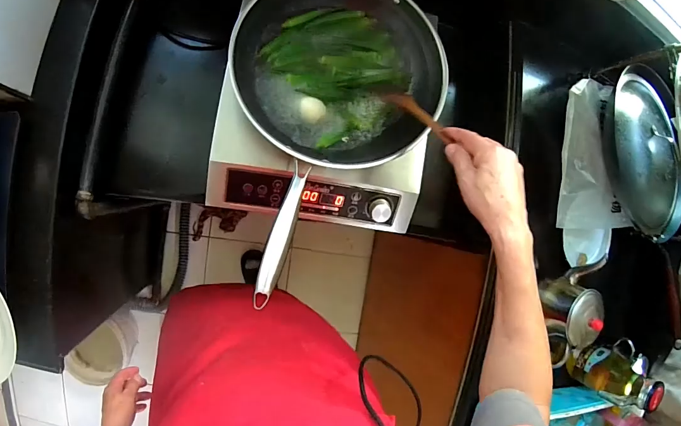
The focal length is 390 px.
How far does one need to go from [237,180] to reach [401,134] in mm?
278

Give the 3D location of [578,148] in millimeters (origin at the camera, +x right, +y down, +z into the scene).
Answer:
(465, -140, 658)

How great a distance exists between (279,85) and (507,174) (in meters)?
0.367

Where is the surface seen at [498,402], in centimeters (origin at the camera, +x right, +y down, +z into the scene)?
(15.2, 17.3, 31.4)

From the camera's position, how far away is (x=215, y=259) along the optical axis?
4.423ft

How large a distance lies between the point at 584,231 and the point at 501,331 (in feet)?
1.488

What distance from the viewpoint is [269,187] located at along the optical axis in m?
0.619

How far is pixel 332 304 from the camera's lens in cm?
142.2

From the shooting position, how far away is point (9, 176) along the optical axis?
0.438m

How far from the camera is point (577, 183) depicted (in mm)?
676

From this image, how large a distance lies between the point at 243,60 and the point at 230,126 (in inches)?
4.25

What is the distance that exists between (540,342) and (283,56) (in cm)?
54.5

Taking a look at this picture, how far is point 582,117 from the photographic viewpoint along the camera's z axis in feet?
2.041

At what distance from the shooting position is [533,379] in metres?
0.363

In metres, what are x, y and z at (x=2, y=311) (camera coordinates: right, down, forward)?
(-0.514, 0.130, 0.410)

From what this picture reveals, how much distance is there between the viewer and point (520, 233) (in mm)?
385

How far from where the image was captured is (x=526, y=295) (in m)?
0.378
